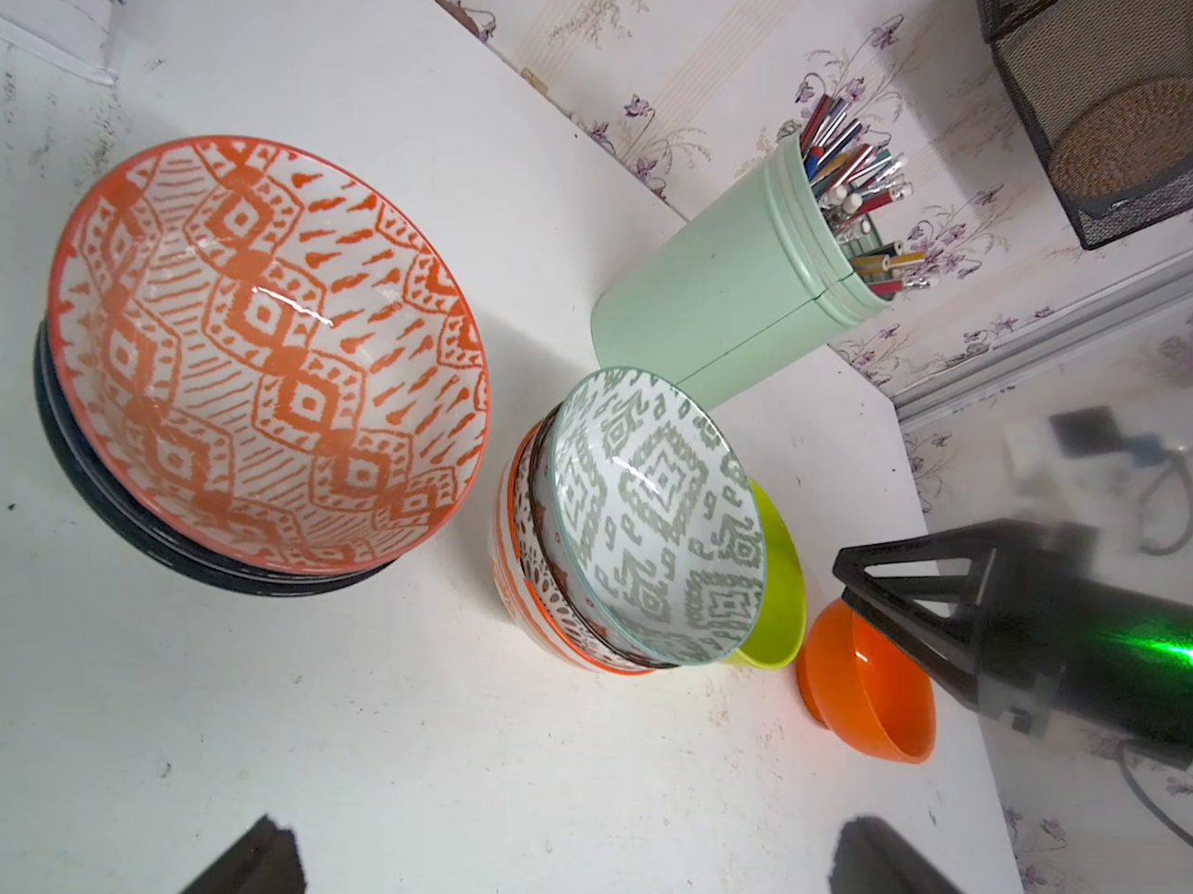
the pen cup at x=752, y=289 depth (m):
0.33
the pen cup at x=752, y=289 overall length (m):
0.15
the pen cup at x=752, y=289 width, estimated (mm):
96
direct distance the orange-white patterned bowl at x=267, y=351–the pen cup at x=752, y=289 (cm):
24
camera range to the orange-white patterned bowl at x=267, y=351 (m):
0.21
